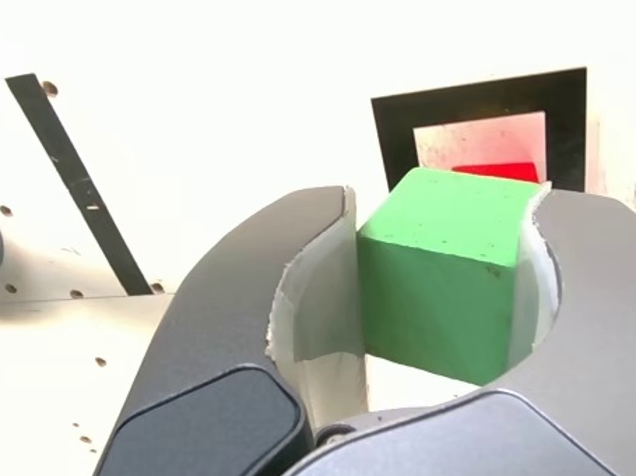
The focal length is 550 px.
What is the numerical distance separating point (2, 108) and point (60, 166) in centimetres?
4.2

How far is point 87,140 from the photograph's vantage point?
31.2cm

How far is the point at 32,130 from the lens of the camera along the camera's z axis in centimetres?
31.6

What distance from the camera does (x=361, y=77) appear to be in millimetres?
257

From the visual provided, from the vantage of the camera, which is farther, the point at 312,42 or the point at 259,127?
the point at 259,127

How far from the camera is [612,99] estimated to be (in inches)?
9.29

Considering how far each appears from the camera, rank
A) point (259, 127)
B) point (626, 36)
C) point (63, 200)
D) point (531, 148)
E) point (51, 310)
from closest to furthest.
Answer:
point (626, 36) < point (531, 148) < point (259, 127) < point (63, 200) < point (51, 310)

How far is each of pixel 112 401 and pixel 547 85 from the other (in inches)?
15.65

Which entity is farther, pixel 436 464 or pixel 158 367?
pixel 158 367

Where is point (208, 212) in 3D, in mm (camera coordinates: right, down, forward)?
(-63, -15, 322)

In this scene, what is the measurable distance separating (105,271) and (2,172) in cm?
8.4

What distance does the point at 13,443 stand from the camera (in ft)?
1.726

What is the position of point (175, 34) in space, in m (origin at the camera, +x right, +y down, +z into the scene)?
(-0.068, -0.098, 0.266)

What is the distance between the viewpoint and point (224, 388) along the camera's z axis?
0.072m

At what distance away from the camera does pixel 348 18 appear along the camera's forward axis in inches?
9.60

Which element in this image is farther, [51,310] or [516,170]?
[51,310]

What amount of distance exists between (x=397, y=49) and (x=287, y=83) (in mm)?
56

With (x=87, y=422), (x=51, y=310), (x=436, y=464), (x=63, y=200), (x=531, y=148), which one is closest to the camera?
(x=436, y=464)

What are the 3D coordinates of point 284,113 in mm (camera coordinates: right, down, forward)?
(-16, -62, 276)

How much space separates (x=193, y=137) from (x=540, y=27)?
179 mm

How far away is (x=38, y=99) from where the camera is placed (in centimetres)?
30.3

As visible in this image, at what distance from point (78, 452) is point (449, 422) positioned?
21.26 inches

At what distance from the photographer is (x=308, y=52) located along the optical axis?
256 mm
